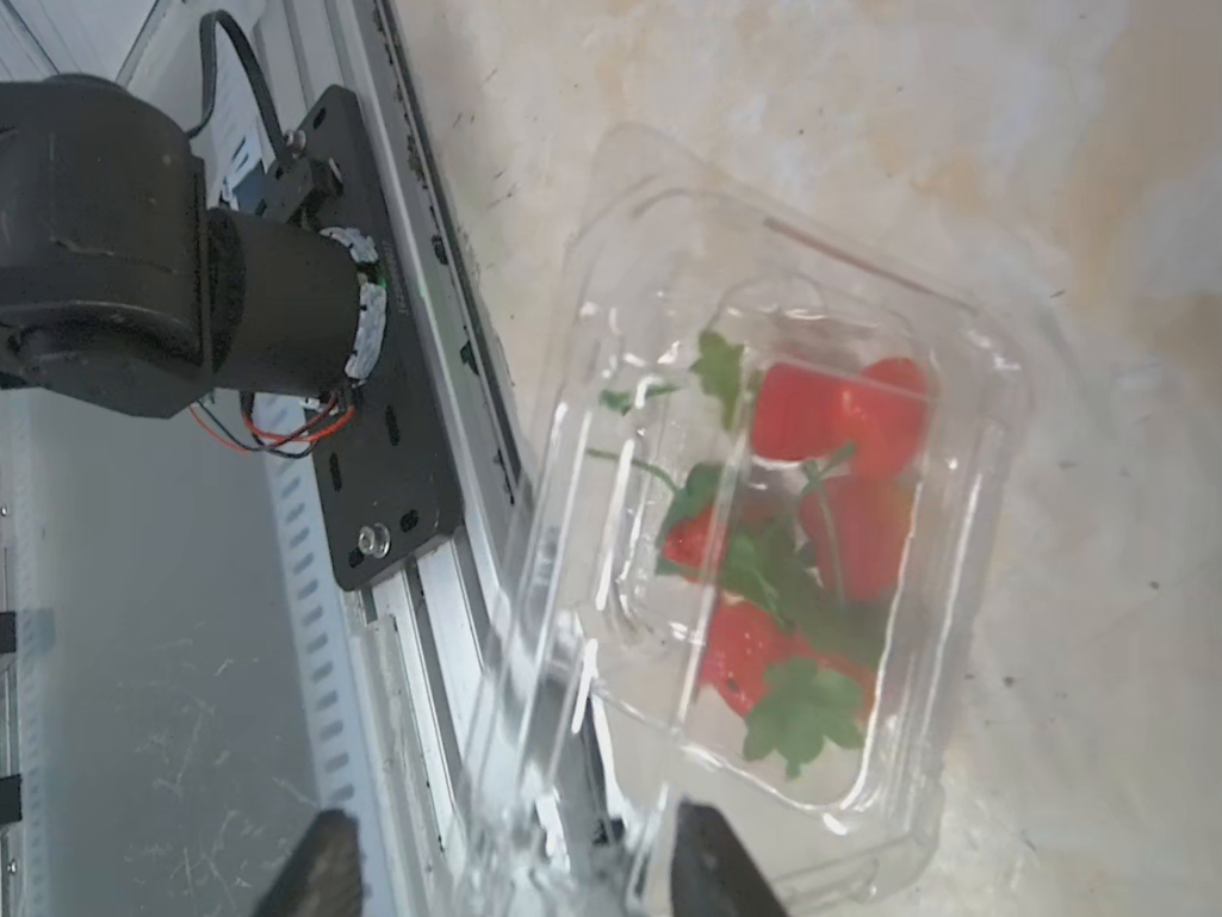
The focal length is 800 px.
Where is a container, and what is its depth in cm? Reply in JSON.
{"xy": [776, 429], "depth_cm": 20.2}
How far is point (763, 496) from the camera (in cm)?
20.2
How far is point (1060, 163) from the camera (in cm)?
16.6
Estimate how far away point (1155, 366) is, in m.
0.152
